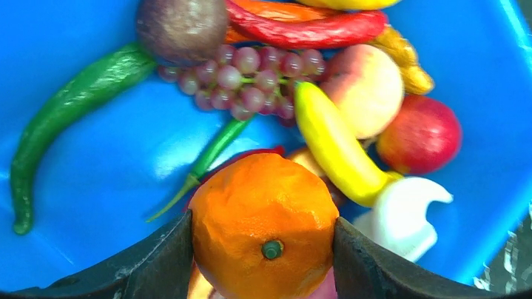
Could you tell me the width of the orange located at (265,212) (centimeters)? 6.2 cm
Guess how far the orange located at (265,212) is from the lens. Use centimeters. 12.4 cm
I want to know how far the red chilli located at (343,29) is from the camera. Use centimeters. 25.2 cm
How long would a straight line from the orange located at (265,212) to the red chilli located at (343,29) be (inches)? 7.6 in
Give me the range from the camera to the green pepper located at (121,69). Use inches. 8.8 in
